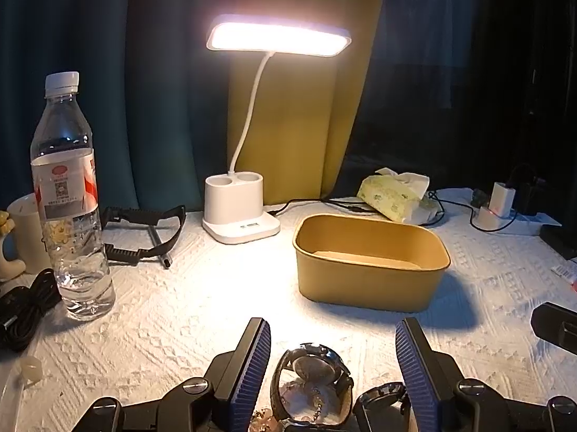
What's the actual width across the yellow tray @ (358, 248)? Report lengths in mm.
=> ~144 mm.
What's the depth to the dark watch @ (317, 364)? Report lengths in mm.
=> ~211 mm.
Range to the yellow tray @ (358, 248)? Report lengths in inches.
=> ~16 in.
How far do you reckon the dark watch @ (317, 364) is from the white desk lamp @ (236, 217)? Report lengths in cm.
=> ~30 cm.
